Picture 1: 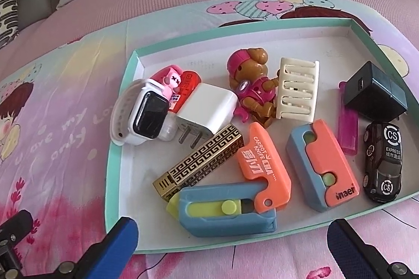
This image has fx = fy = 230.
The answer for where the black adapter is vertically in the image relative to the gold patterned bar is up.
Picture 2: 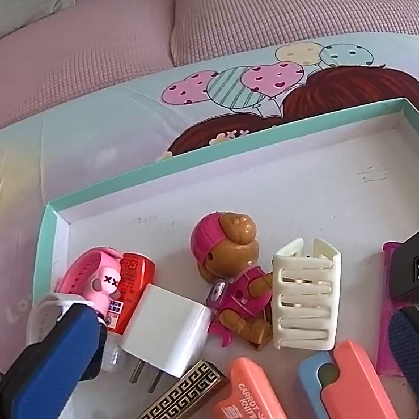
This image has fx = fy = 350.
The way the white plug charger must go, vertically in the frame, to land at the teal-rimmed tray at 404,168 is up.
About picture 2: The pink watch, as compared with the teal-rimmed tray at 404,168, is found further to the left in the image.
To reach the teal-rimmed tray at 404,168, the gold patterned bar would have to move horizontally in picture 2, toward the right.
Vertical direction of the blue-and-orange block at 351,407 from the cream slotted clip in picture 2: down
